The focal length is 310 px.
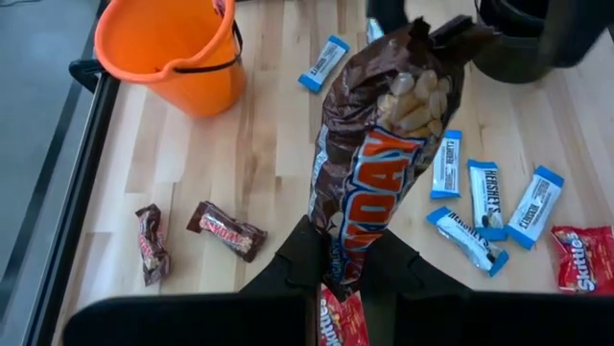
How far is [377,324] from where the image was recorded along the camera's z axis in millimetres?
77

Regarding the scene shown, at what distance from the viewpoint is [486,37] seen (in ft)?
0.204

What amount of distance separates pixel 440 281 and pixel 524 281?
1.124ft

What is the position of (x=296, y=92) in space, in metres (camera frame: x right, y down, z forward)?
(-0.019, -0.120, 0.450)

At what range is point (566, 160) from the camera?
0.363 meters

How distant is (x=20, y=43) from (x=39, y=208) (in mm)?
1152

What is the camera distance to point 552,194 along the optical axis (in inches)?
13.48

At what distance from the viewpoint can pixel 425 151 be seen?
0.234 ft

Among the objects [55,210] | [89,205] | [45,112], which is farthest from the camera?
[45,112]

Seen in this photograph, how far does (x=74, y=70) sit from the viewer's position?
0.488 metres

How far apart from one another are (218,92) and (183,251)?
207mm

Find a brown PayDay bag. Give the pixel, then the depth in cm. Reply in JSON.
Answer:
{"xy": [374, 173], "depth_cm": 7.3}

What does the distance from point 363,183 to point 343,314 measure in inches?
11.53

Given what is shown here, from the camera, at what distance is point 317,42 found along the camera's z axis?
18.76 inches

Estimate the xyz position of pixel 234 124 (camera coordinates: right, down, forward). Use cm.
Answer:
(-10.8, -7.4, 44.7)

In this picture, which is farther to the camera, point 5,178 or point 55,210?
point 5,178

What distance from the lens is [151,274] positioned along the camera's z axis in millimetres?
371

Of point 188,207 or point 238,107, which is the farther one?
point 238,107
